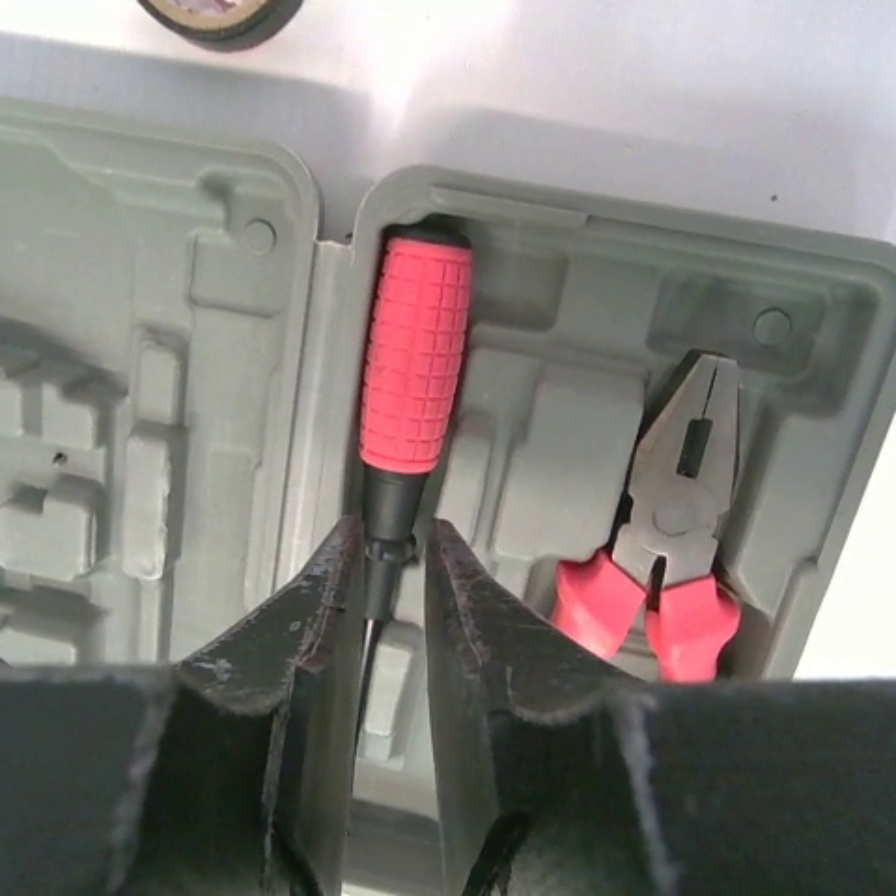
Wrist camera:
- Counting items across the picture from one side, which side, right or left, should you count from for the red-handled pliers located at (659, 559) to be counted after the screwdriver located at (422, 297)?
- Left
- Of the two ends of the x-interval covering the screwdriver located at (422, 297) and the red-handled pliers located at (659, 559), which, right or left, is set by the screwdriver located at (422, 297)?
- Left
